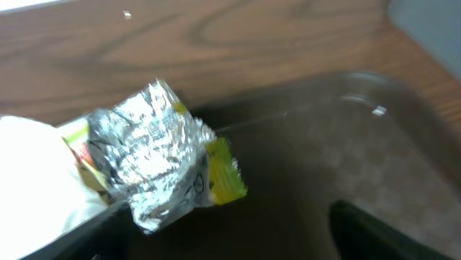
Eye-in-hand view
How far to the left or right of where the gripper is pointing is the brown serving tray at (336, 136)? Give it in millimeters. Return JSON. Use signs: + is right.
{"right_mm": 71}
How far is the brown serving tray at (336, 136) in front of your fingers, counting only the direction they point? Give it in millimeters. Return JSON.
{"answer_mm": 69}
